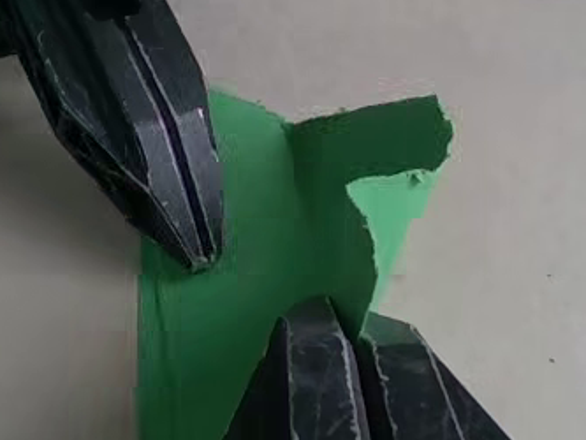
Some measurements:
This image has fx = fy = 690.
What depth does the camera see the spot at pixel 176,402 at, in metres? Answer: 0.127 metres
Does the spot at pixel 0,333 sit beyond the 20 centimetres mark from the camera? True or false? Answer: False
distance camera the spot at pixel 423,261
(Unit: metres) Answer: 0.156 metres
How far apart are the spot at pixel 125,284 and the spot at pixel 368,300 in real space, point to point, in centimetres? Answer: 7.3 centimetres
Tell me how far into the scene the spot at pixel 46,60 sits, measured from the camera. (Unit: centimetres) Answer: 13.8 centimetres
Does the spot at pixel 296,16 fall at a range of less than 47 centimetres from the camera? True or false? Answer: True
